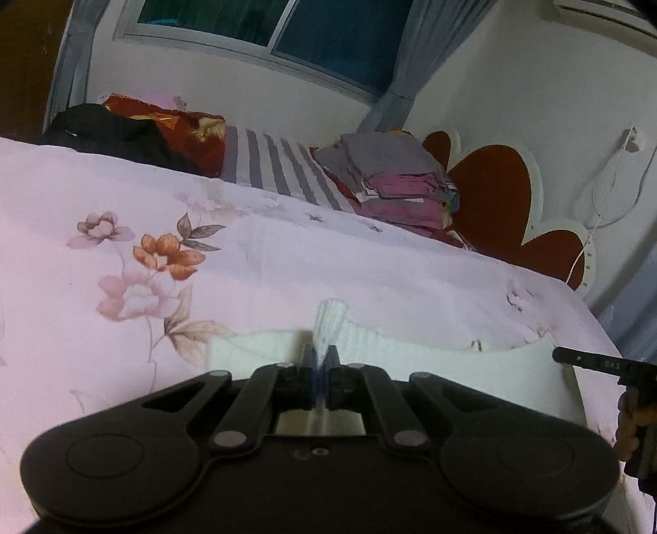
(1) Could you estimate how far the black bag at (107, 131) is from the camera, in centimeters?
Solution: 65.1 centimeters.
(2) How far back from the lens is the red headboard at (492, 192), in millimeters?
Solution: 1354 millimeters.
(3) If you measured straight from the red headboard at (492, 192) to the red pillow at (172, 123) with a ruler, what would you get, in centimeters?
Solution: 151.0 centimeters.
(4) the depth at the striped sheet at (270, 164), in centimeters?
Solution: 128.8 centimeters.
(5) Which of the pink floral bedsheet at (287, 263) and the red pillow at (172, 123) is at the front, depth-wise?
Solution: The pink floral bedsheet.
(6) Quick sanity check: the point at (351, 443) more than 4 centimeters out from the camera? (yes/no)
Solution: Yes.
